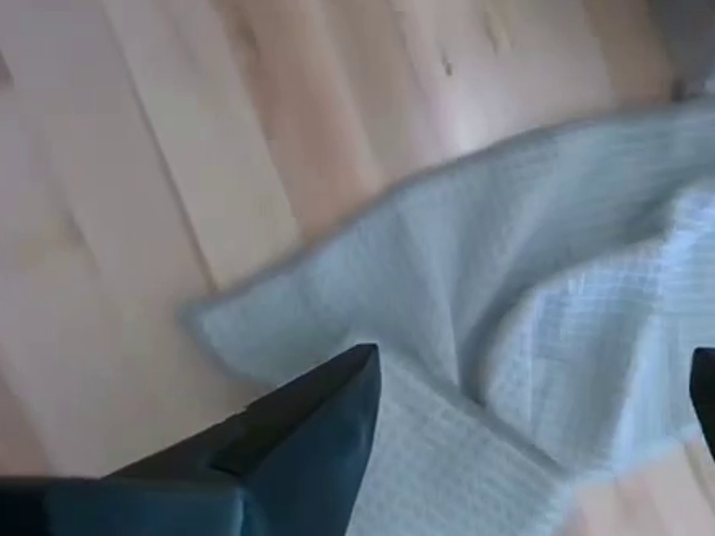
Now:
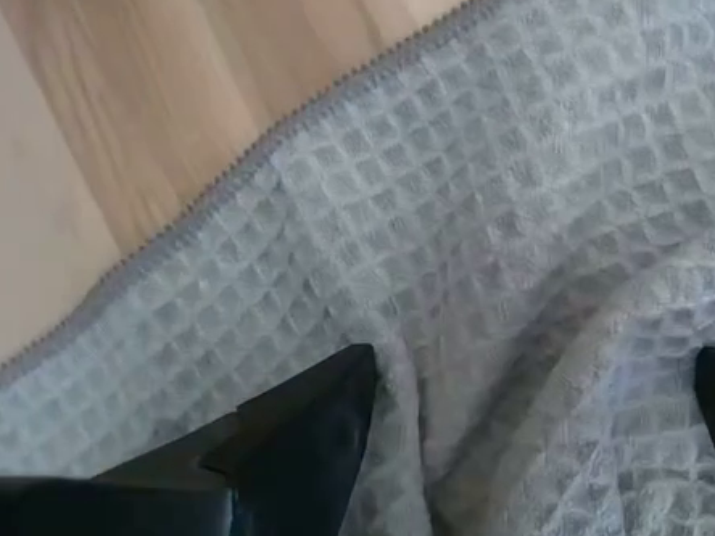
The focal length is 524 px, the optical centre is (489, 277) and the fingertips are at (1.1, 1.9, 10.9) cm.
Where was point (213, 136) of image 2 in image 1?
[355, 179]
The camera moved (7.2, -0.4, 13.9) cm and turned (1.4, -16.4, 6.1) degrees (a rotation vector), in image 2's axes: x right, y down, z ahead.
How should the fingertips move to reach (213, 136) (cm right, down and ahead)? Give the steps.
In image 1: (355, 179)
Lens distortion: small
Without the rotation = (355, 179) rotated by (-1.4, 16.4, -6.1) degrees = (499, 202)
Disparity in x = 499 - 213 = 286 px
Pixels from centre = 499 - 489 = 10 px
Depth = (focal length × move right - pixels from centre × move ahead) / disparity = (524 × 7.2 - 10 × 13.9) / 286 = (3772.8 - 139) / 286 = 3633.8 / 286 = 12.7 cm
Right of the camera = (x - centre x) × depth / focal length = (213 - 489) × 12.7 / 524 = -6.7 cm
Down from the camera = (y - centre y) × depth / focal length = (136 - 277) × 12.7 / 524 = -3.4 cm
From the fingertips = (right, down, depth) - fingertips = (-6.7, -3.4, 12.7) - (1.1, 1.9, 10.9) = (-7.8, -5.3, 1.8) cm
Between the fingers? no
